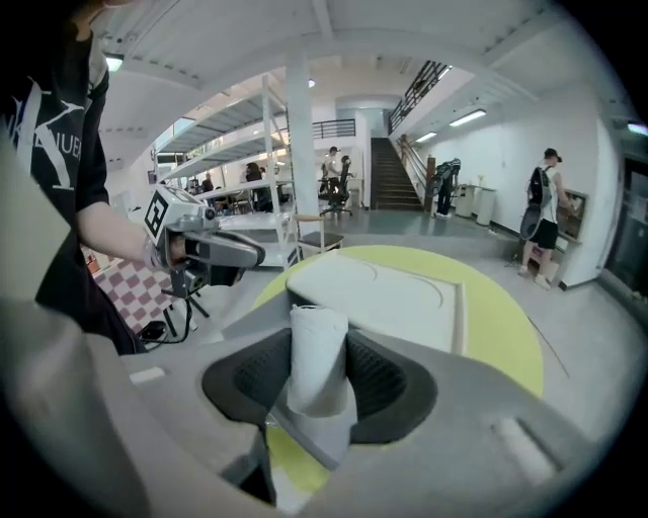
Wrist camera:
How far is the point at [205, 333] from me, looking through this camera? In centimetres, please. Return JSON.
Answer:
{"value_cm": 103.1}
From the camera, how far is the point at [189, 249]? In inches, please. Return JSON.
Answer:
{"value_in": 7.0}
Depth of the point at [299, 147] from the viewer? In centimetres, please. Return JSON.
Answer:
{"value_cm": 154.5}
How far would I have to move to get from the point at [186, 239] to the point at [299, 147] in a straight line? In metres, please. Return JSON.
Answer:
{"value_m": 1.843}
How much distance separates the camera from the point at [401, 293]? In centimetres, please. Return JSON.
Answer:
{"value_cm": 19.3}
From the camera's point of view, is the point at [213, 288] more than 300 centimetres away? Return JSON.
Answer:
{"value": false}
